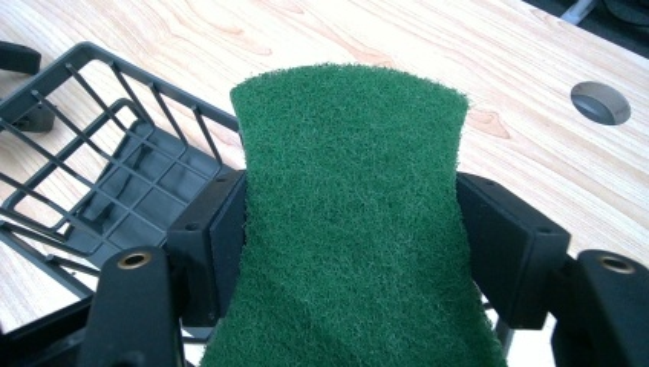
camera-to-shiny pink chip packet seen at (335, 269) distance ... not found
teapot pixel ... can't see any teapot
green scouring sponge (x, y) ... (348, 222)
